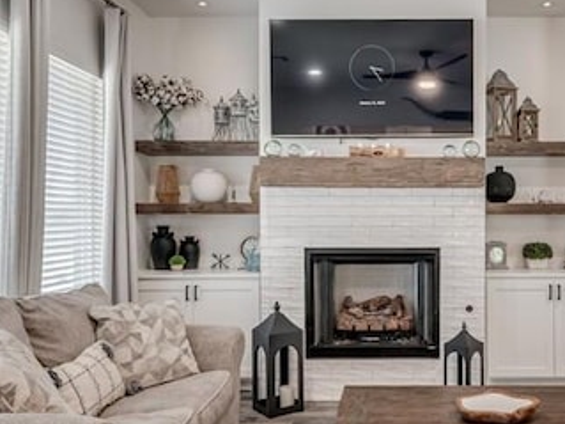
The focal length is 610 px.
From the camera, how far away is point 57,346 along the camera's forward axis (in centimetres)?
276

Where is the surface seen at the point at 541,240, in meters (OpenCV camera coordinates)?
(2.15, 0.23, 4.81)

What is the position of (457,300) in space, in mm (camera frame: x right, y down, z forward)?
(1282, 645, 4285)

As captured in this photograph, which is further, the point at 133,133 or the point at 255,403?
the point at 133,133

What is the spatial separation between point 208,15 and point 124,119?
49.5 inches

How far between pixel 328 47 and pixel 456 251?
1.75 m

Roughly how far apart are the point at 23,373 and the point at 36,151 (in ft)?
4.99

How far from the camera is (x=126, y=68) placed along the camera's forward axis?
15.0ft

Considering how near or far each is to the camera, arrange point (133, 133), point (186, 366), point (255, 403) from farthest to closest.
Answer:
1. point (133, 133)
2. point (255, 403)
3. point (186, 366)

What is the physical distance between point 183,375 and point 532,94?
357cm

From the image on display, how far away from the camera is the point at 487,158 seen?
4848 mm

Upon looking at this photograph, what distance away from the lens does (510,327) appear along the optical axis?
4.34 metres

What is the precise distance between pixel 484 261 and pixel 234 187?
84.0 inches

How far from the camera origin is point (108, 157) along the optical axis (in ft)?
14.4

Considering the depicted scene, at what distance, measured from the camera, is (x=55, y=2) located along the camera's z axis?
3.89 m

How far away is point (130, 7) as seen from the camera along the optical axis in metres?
4.87

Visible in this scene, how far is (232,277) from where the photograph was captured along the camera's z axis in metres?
4.63

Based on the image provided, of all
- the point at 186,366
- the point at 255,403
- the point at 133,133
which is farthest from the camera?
the point at 133,133

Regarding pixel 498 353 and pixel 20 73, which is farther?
pixel 498 353

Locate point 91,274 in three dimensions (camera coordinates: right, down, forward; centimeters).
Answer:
(-130, 43, 435)

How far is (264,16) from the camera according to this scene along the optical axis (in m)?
4.45

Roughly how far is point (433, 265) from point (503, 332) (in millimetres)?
754

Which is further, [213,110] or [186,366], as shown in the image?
[213,110]
